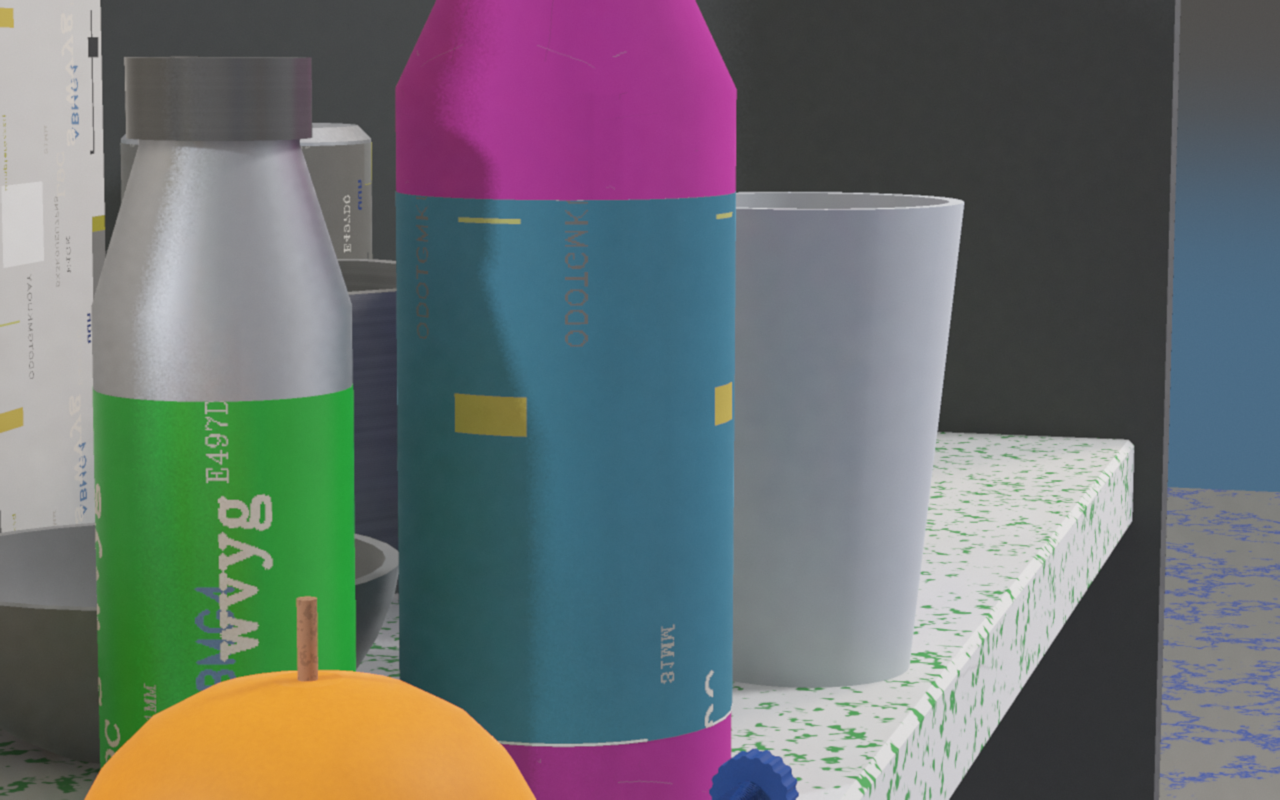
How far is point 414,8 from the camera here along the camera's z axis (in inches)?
40.37

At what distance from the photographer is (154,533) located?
450mm

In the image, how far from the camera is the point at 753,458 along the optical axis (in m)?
0.59

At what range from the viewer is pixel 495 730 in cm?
49.0

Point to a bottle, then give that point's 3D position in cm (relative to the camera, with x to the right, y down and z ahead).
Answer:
(218,394), at (-6.6, -0.1, 44.6)

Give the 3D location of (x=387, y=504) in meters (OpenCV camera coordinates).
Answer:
(-0.062, 0.026, 0.694)

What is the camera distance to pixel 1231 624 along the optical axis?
3.78 m

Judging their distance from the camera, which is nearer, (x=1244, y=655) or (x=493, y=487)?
(x=493, y=487)

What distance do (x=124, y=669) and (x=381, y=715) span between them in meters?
0.13

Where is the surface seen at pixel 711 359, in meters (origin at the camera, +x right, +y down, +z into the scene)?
(0.012, -0.007, 0.494)

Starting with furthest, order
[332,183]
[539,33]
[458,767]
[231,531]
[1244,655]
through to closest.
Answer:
[1244,655] > [332,183] > [539,33] > [231,531] > [458,767]

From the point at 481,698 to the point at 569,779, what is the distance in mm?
21

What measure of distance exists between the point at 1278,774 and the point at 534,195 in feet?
8.73

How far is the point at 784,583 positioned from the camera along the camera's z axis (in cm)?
59.4

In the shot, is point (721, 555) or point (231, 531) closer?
point (231, 531)

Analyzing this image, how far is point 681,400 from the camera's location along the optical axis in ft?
1.60

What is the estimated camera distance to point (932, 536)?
0.78 metres

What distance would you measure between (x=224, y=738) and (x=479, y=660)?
15.5cm
